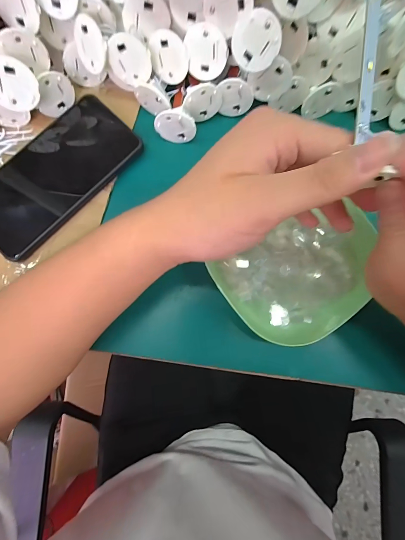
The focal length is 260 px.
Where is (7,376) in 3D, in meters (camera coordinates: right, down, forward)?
(-0.133, 0.073, 0.181)

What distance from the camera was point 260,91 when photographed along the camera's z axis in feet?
0.82

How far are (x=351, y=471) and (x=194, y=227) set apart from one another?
1.17m

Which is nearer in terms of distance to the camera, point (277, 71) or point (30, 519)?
point (277, 71)

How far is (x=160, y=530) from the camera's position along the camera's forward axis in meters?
0.24

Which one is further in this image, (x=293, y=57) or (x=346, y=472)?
(x=346, y=472)

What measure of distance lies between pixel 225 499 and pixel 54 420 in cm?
25.7

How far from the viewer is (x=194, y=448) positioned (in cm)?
37.2

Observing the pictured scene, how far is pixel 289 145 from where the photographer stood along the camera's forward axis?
12.7 cm

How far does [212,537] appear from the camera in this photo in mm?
246

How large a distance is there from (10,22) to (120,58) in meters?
0.09

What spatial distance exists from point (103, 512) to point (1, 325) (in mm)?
215

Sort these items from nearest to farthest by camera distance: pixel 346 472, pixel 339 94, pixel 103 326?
pixel 103 326
pixel 339 94
pixel 346 472

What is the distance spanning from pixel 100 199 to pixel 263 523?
353mm

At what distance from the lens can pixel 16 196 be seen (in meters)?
0.75

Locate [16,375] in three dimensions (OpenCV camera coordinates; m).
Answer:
(-0.128, 0.073, 0.182)

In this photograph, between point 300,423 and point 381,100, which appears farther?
point 300,423

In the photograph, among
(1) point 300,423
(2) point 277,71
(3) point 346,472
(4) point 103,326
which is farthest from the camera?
(3) point 346,472

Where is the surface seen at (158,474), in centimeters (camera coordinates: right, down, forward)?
(-5.3, 24.2, 31.4)

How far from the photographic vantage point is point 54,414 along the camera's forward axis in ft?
1.25

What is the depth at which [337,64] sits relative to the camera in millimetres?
241

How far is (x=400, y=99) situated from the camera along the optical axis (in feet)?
0.83

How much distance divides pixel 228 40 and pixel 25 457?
0.53m
